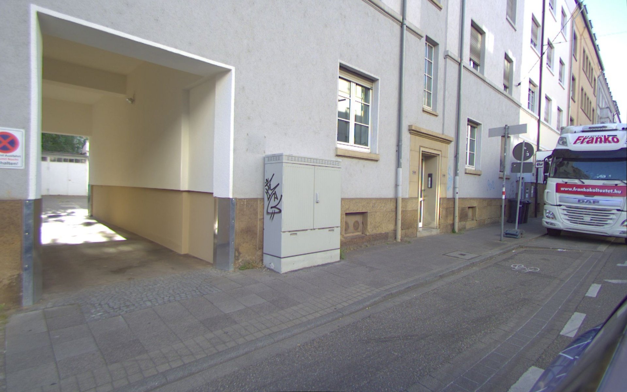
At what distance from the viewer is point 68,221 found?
1052cm

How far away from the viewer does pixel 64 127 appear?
11.9 meters

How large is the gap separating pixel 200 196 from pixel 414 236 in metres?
5.85

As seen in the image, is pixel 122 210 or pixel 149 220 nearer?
pixel 149 220

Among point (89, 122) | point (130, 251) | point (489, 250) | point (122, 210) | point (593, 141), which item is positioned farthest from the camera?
point (89, 122)

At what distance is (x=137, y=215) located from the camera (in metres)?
8.46

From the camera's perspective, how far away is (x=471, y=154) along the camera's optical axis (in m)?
12.3

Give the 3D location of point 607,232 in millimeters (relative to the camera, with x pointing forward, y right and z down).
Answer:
(9832, 9043, 1181)

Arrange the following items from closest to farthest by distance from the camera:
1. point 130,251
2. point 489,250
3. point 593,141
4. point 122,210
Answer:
point 130,251 → point 489,250 → point 122,210 → point 593,141

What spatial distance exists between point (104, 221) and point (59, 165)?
1765 centimetres

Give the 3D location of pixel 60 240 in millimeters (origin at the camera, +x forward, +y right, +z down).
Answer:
(7130, -5476, 1022)

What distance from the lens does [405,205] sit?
28.3ft

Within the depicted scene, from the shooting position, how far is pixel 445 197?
10.2m

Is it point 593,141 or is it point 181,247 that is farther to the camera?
point 593,141

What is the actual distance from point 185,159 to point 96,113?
793cm

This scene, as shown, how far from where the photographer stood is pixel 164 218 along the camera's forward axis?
7050mm

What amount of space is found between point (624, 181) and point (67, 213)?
19752mm

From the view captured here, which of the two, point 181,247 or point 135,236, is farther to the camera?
point 135,236

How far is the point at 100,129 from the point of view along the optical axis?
1135 cm

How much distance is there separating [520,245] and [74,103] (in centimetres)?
1544

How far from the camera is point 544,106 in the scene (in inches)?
743

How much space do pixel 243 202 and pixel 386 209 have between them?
4.06 m

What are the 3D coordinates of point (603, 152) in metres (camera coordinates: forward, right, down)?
(9.83, 8.94, -1.15)
